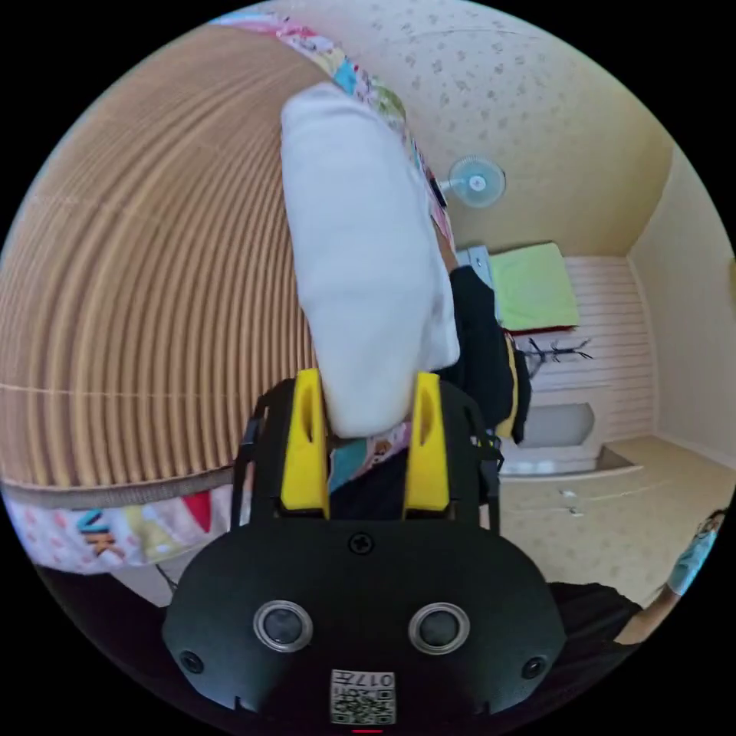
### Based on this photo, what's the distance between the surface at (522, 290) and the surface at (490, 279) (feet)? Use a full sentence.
The actual distance between the surface at (522, 290) and the surface at (490, 279) is close to 1.1 feet.

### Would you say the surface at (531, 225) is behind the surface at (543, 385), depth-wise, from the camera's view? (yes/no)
No

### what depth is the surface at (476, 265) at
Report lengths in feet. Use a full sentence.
From the lens, the surface at (476, 265) is about 5.7 feet away.

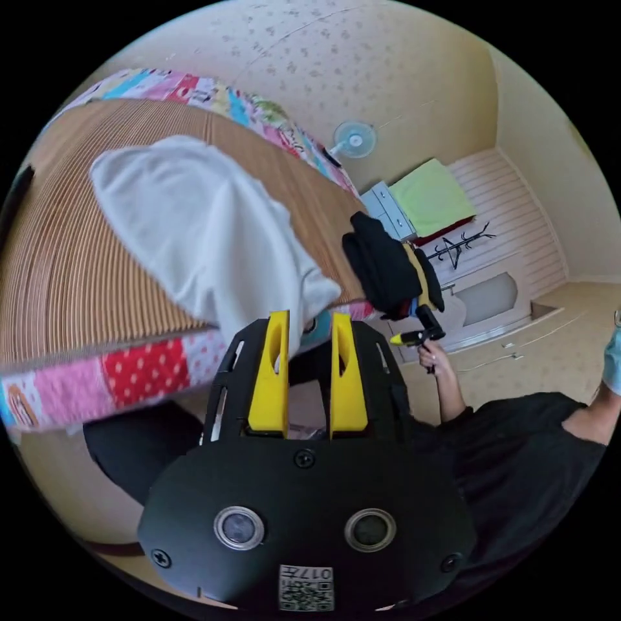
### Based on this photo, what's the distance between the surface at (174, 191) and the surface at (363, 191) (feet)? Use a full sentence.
The actual distance between the surface at (174, 191) and the surface at (363, 191) is close to 7.9 feet.

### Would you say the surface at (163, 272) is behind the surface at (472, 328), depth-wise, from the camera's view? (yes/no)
No

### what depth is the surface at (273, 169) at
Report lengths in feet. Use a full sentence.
From the lens, the surface at (273, 169) is about 1.6 feet away.

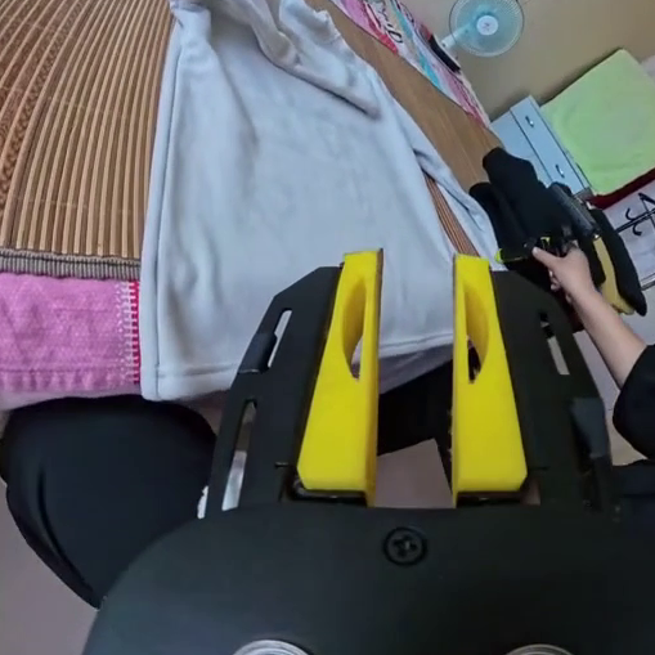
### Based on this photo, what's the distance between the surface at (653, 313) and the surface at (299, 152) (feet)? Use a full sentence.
The actual distance between the surface at (653, 313) and the surface at (299, 152) is close to 7.8 feet.

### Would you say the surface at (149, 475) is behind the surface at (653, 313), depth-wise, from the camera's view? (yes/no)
No

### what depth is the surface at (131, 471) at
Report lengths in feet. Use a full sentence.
From the lens, the surface at (131, 471) is about 0.6 feet away.

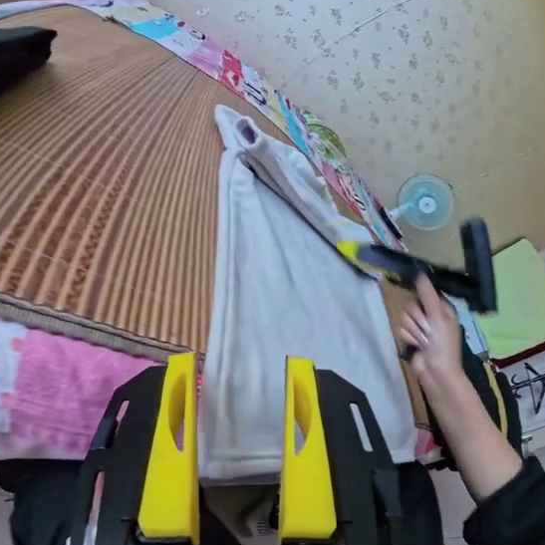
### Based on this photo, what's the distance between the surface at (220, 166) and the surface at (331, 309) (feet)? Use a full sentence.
The actual distance between the surface at (220, 166) and the surface at (331, 309) is close to 0.8 feet.

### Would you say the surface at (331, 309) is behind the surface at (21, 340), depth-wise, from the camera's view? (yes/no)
Yes

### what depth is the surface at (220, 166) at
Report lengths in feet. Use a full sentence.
From the lens, the surface at (220, 166) is about 1.2 feet away.

